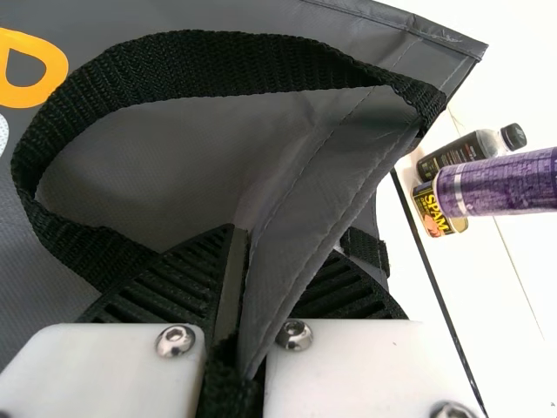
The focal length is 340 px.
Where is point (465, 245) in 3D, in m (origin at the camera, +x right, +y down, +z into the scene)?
(0.355, 0.079, 0.642)

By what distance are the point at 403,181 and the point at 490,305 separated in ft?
0.96

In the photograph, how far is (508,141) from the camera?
52.2 cm

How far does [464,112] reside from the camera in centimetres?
76.4

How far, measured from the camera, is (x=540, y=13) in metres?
0.60

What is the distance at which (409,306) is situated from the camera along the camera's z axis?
50.0cm

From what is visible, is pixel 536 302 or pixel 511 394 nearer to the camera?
pixel 511 394

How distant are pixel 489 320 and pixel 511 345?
7.3cm

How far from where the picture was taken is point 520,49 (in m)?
0.67

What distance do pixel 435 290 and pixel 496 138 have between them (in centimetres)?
26.0

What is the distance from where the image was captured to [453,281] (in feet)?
1.91

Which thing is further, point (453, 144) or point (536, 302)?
point (536, 302)

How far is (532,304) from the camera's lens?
2.349ft

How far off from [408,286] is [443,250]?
0.13 m

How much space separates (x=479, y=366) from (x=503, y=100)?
20.64 inches

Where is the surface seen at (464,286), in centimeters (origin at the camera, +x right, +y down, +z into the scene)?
(32.9, 14.7, 59.6)

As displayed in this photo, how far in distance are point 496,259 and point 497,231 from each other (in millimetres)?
74

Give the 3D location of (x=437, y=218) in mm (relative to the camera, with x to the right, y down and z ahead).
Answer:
(264, 24, 563)

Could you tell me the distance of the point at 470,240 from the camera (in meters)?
0.66

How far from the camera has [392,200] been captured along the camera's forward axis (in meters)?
0.56
